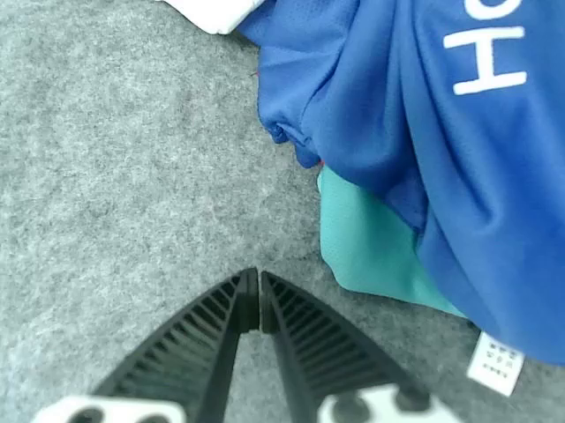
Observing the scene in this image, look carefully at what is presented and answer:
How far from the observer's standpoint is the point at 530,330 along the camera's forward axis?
11.5cm

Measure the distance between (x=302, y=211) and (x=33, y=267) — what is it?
10.9 cm

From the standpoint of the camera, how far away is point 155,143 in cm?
17.2

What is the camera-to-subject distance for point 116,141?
172 mm

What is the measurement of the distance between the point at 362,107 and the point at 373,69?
11mm

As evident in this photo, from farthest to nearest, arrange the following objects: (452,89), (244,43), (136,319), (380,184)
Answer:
(244,43)
(136,319)
(380,184)
(452,89)

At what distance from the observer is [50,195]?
0.17 metres

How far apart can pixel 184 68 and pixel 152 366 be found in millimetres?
138

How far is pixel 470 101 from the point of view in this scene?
0.355ft

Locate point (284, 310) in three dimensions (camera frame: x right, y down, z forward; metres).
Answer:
(0.001, 0.027, 0.109)

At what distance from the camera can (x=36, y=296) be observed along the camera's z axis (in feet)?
0.51

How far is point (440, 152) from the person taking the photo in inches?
4.43

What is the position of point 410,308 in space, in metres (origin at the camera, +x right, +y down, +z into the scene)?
(0.050, 0.037, 0.152)

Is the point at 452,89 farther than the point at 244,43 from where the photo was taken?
No

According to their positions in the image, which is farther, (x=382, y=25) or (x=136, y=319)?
(x=136, y=319)

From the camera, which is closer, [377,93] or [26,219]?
[377,93]

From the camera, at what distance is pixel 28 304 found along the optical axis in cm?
15.3

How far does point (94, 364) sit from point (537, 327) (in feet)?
0.48

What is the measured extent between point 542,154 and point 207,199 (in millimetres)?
117

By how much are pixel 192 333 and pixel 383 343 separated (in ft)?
0.27

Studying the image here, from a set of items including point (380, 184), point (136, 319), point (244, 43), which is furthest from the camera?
point (244, 43)

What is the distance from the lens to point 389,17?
11.5 centimetres

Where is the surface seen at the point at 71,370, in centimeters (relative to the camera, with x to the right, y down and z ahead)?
(-7.6, 5.8, 14.6)
